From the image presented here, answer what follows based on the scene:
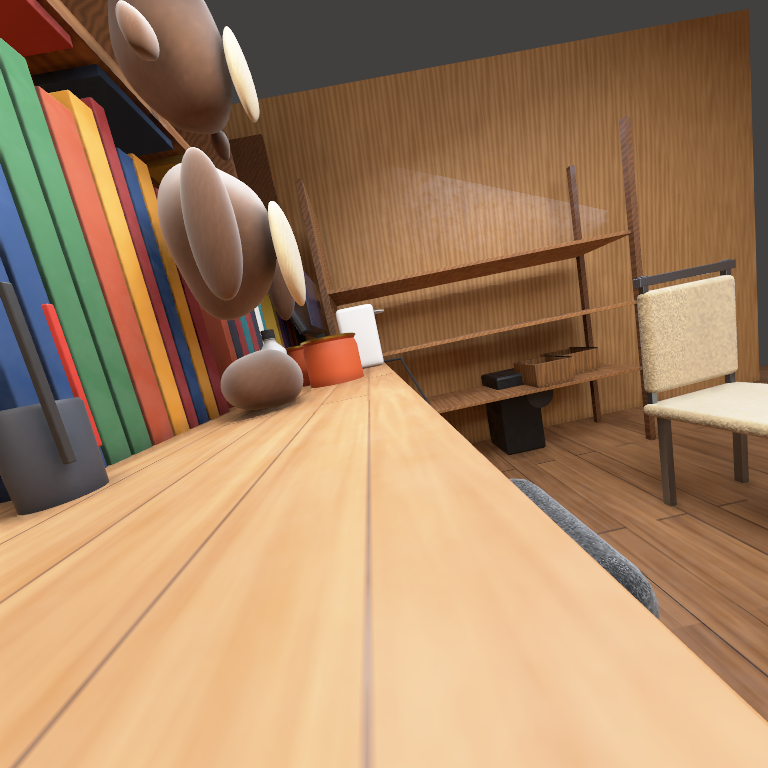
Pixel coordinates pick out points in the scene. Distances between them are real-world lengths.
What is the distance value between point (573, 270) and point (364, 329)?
6.062 ft

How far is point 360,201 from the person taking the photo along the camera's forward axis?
2035 mm

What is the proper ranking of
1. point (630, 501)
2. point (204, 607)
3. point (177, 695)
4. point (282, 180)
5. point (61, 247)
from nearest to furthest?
1. point (177, 695)
2. point (204, 607)
3. point (61, 247)
4. point (630, 501)
5. point (282, 180)

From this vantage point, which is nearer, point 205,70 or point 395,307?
point 205,70

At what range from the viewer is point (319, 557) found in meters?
0.135

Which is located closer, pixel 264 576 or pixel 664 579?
pixel 264 576

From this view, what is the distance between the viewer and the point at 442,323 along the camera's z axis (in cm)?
217.2

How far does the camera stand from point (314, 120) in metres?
1.956

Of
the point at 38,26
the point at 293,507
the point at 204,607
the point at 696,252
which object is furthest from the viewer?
the point at 696,252

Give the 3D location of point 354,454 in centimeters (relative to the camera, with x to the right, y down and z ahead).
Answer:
(-2.7, 6.5, 26.1)

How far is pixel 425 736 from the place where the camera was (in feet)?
0.221

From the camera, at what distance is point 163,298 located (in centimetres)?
61.7

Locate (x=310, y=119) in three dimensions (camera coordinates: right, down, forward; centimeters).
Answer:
(-50.5, -181.8, 195.4)

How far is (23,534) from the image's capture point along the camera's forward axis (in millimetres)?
236

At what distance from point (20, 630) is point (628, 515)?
167.9 cm

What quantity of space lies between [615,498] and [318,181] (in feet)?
8.487

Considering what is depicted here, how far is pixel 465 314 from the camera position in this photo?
7.126ft

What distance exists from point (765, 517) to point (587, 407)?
1310 millimetres

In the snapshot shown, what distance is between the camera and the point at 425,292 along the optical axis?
2137 millimetres

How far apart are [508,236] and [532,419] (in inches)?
53.32

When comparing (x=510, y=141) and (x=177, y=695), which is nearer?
(x=177, y=695)

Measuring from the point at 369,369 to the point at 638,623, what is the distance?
3.985ft

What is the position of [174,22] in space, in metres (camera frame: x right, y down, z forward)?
(-0.369, -0.637, 0.501)
